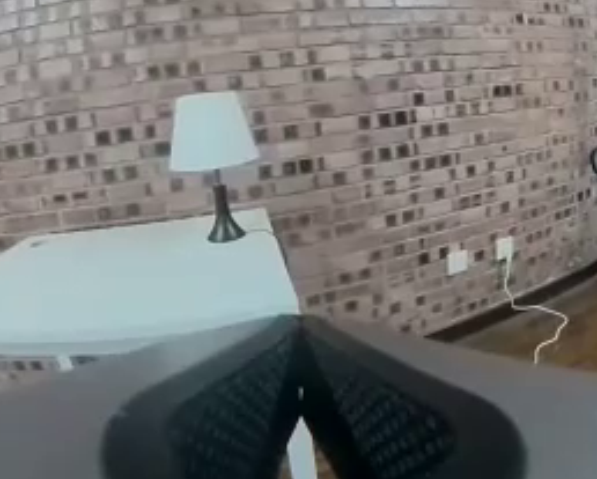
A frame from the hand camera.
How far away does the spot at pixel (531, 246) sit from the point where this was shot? about 1.492 m
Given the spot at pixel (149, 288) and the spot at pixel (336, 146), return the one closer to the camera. the spot at pixel (149, 288)
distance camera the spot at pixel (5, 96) about 0.857 m
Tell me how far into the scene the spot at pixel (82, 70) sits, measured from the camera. about 0.888 m
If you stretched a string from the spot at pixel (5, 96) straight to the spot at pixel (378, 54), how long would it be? about 1.274 m
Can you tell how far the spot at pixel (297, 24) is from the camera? about 0.976 m
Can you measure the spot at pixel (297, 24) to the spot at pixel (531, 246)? about 1.425 m
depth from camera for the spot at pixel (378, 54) about 1.065 m
